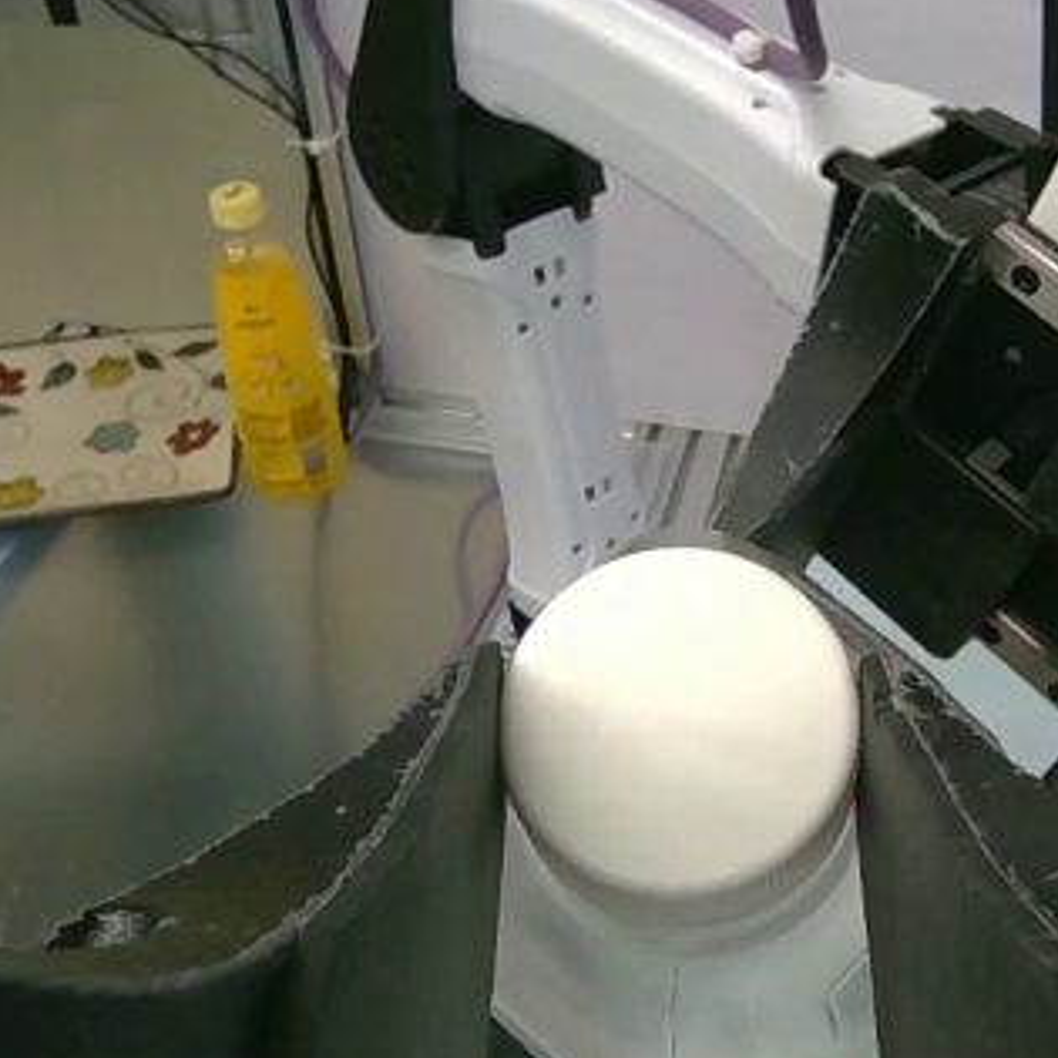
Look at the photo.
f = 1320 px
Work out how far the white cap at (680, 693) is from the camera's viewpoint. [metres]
0.141 m
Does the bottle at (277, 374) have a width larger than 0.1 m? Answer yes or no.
no
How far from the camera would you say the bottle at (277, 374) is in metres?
0.848 m
